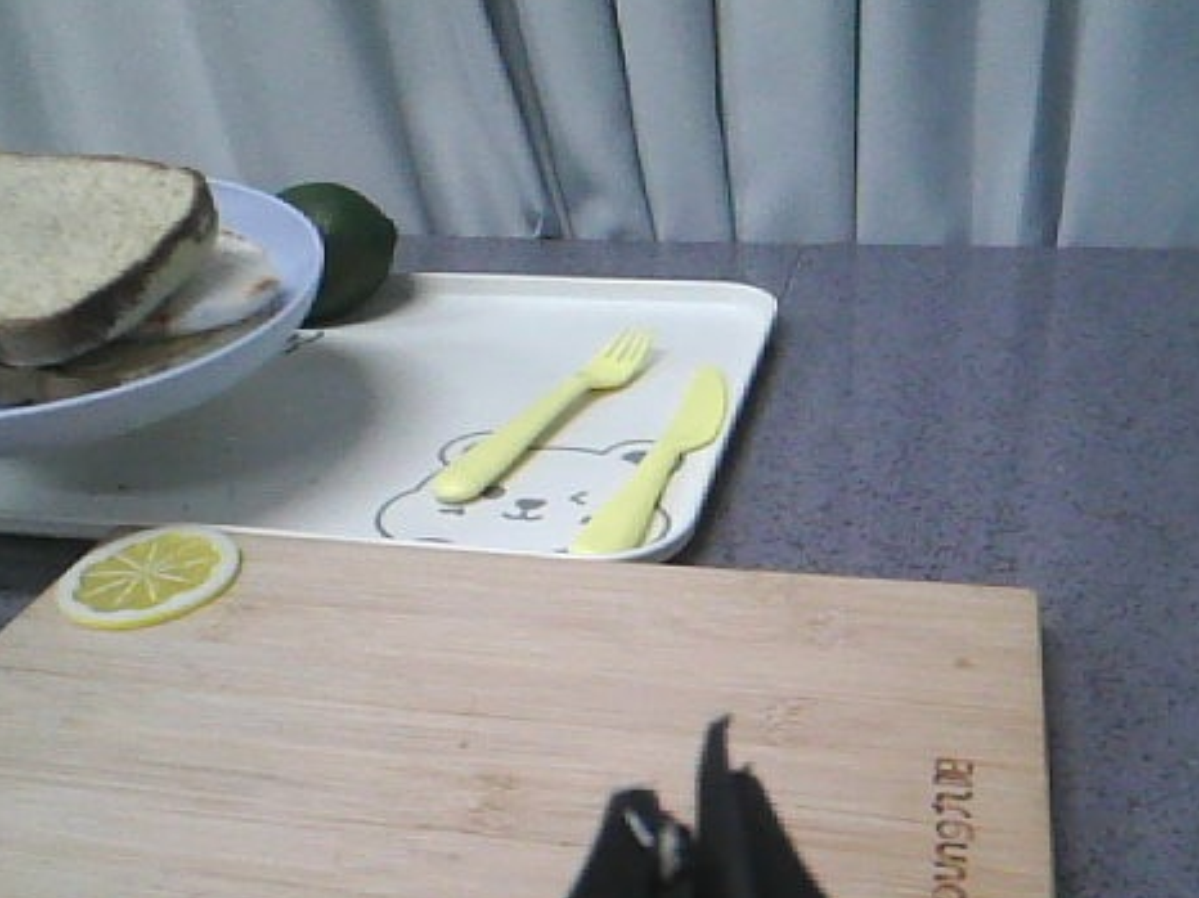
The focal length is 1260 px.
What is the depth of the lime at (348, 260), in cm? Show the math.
Physical size: about 6.1 cm
Opposite edges: (331, 184), (358, 305)
Size in the image = sqrt((358 - 331)^2 + (305 - 184)^2) = 124 px
Depth = focal length * physical size / size in the image = 1260 * 6.1 / 124 = 62.0 cm
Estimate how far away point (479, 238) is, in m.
0.783
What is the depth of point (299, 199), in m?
0.635
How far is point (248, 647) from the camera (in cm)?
40.0
